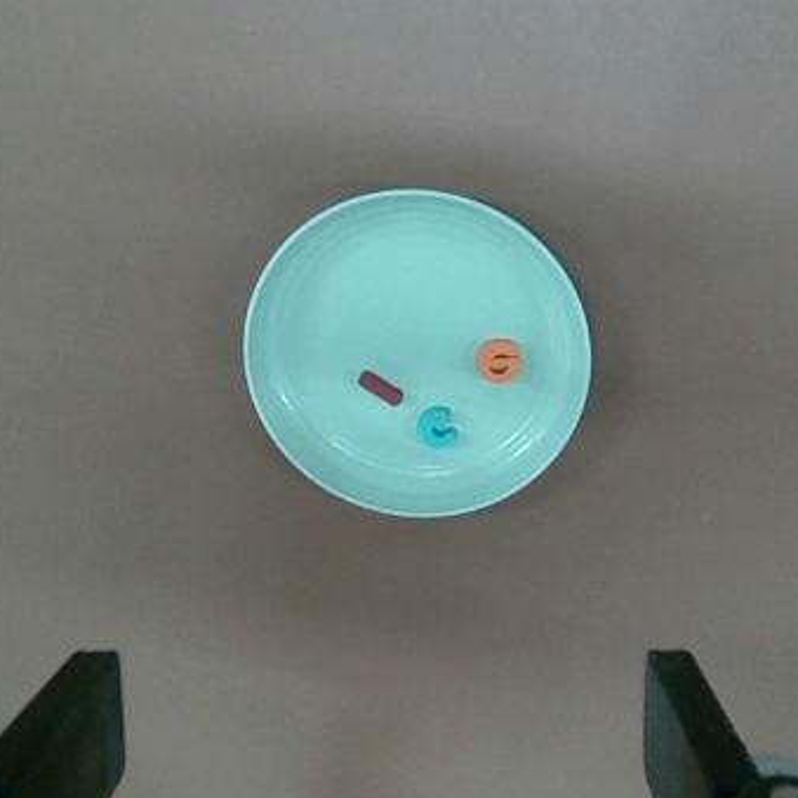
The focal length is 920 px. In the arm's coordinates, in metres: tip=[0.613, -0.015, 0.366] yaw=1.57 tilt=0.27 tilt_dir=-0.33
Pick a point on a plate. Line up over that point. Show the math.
Plate: at (396, 283)
Spot straight below the gripper: (479, 222)
Gap right in the picture ≈ -0.048 m
Gap up in the picture ≈ -0.038 m
Picture right, in the arm's axes = (cos(yaw), sin(yaw)) = (cos(1.57), sin(1.57)) = (0.001, 1.000)
Picture up, in the arm's axes = (-sin(yaw), cos(yaw)) = (-1.000, 0.001)
Move = gap right * picture right + gap up * picture up = -0.048 * (0.001, 1.000) + (-0.038) * (-1.000, 0.001) = (0.038, -0.048) m
New position = tip + move = (0.613, -0.015) + (0.038, -0.048) = (0.651, -0.063) m
Distance to move = sqrt(0.038^2 + (-0.048)^2) = 0.061 m
Lined up to begin with (within 0.02 m)? 0.061 >= 0.02, so no
